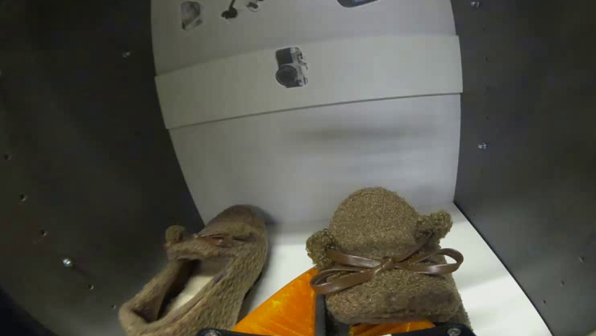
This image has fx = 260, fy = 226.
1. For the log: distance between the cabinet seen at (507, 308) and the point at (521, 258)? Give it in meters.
That's roughly 0.050 m.
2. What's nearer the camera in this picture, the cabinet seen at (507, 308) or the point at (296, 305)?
The point at (296, 305), I think.
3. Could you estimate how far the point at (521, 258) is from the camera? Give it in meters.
The depth is 0.143 m.
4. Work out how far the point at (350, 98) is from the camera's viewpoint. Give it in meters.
0.243 m or so.
